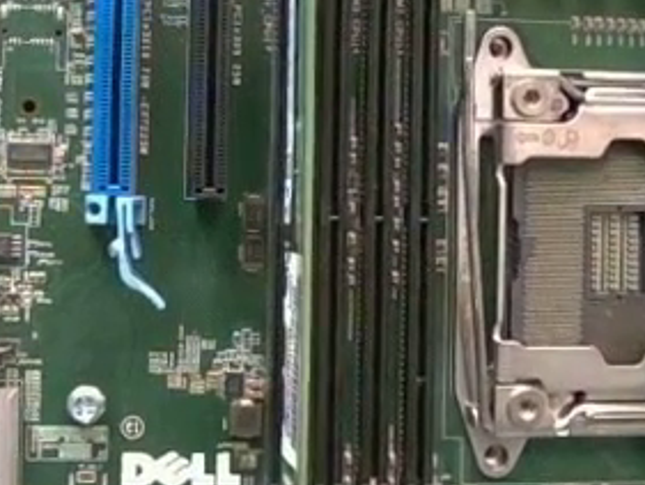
(1) Tell me the distance from the camera to the spot at 609,483.
[a] 0.427 m [b] 0.112 m [c] 0.058 m [d] 0.219 m
Solution: d
(2) How far from the camera would you say the spot at 278,40 is?
[a] 0.134 m [b] 0.201 m
Solution: b
(3) What's the distance from my viewpoint to the spot at 196,244?
[a] 0.202 m [b] 0.310 m
Solution: a
(4) Guess how far the spot at 148,293 is from the lens.
[a] 0.838 m [b] 0.184 m [c] 0.393 m [d] 1.790 m
Solution: b
